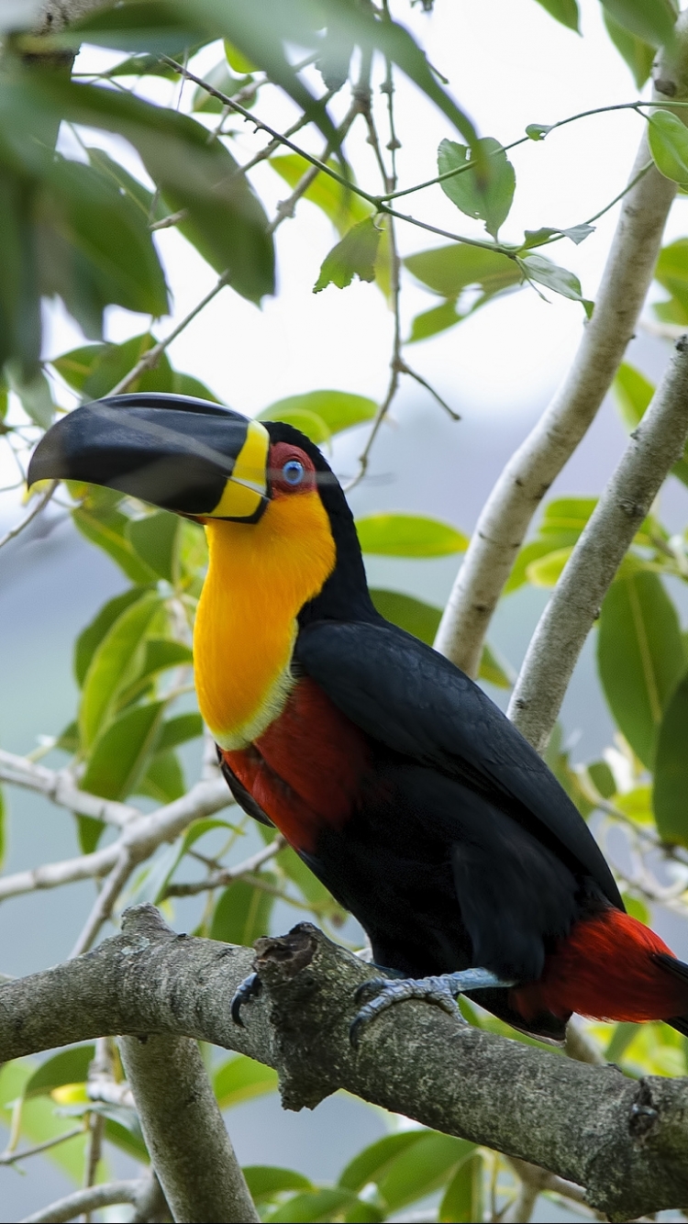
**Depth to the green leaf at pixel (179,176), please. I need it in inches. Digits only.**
24.3

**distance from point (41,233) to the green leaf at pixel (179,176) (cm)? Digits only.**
5.7

